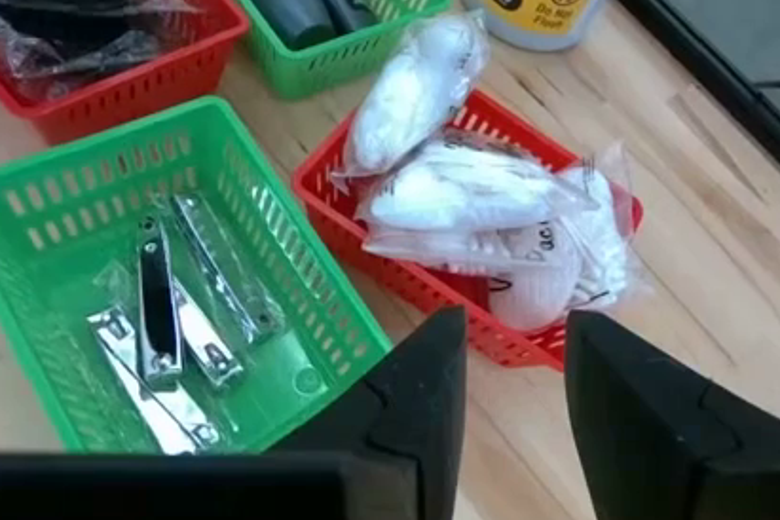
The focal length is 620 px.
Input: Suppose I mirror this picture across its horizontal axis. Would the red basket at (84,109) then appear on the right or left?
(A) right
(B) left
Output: (B) left
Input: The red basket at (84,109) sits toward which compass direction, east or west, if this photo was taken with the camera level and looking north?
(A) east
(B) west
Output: (B) west
